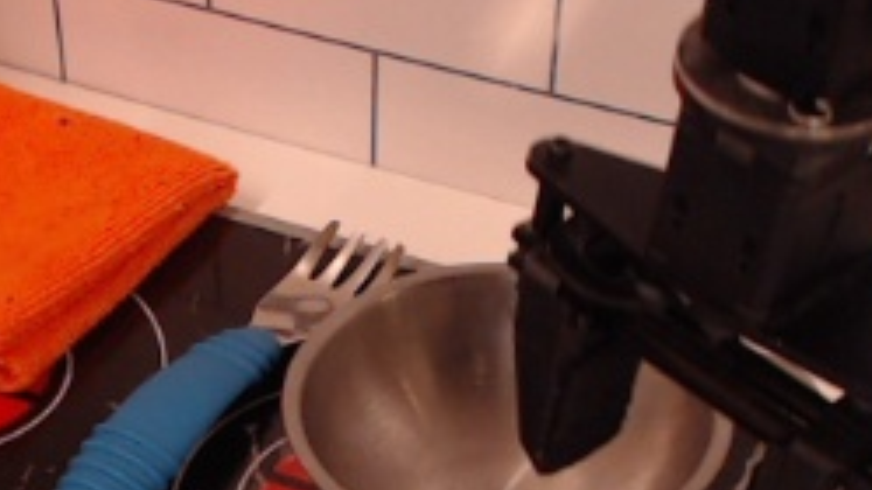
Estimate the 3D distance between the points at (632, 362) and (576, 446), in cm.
2.2
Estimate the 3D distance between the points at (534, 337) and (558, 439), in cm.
2.8
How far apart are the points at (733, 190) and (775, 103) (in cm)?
2.1
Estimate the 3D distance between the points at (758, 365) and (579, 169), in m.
0.053
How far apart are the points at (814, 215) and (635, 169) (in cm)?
5.3
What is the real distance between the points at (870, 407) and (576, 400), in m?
0.072
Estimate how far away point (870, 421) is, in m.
0.391
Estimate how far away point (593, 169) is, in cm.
42.2
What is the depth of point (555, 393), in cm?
43.9
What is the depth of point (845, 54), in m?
0.350
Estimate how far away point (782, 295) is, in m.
0.389
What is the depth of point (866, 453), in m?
0.392
